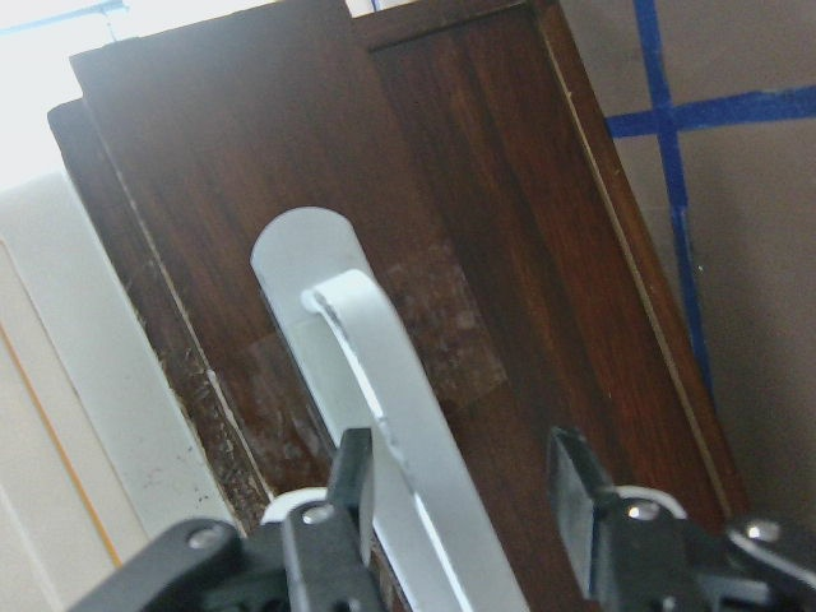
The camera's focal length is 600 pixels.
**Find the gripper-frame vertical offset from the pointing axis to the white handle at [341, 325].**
Up 2.9 cm

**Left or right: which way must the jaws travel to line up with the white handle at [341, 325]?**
Left

